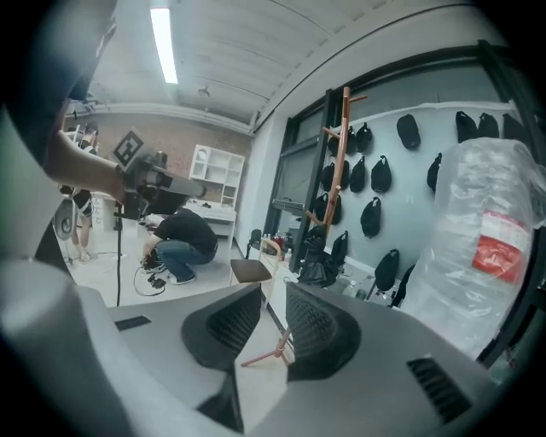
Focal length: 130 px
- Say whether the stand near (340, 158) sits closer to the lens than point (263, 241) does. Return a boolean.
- True
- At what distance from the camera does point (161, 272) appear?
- 4.0 feet
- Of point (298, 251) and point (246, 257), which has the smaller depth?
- Point (298, 251)
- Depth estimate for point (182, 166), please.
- 7.5 feet
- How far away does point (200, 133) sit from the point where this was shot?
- 7.6 feet
